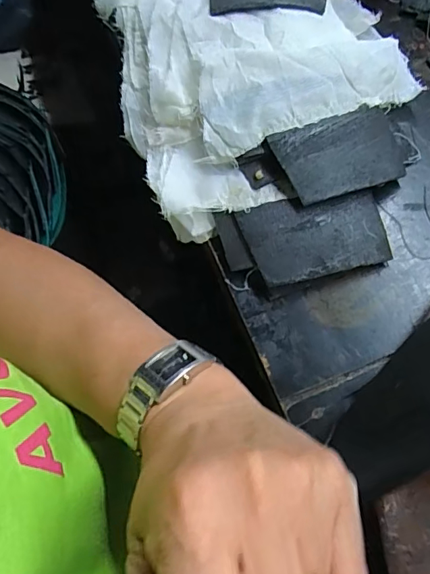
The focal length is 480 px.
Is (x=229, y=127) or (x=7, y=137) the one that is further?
(x=7, y=137)

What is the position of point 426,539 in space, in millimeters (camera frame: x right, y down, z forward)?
(126, 148, 283)

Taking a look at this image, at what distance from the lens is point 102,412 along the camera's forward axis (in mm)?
254

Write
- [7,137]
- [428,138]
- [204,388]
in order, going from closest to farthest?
[204,388] < [428,138] < [7,137]

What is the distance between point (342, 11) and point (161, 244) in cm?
80.8

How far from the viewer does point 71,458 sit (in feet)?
0.815

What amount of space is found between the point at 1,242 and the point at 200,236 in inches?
5.55

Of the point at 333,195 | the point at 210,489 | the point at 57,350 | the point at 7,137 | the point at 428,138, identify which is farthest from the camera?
the point at 7,137

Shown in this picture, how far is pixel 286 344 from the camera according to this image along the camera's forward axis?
35.4cm

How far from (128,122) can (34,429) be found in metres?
0.287

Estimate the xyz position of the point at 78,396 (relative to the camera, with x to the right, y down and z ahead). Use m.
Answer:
(-0.072, 0.057, 0.270)

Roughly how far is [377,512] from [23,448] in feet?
0.667

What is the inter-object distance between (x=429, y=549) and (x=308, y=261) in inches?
7.66

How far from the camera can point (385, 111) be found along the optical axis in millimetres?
395

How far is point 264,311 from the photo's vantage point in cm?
36.6

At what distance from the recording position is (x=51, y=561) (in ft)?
0.718

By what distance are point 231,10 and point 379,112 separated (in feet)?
0.536

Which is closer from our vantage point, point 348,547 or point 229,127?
point 348,547

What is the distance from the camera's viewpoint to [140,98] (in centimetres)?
43.8

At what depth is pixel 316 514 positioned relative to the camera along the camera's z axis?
0.535ft

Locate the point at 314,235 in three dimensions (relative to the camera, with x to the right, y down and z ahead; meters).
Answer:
(0.076, -0.040, 0.353)

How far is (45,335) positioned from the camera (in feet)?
0.920

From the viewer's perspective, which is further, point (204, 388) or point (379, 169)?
point (379, 169)
